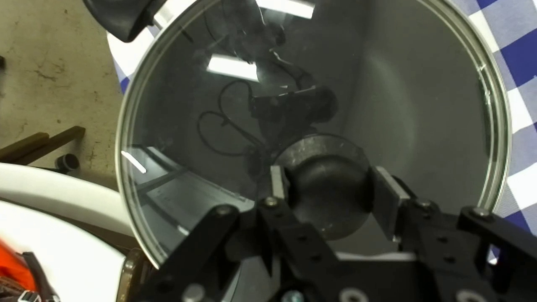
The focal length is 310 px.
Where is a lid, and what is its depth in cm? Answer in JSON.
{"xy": [267, 74], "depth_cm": 19.5}
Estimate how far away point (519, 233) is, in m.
0.107
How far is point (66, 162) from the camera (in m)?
1.082
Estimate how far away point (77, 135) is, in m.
1.070
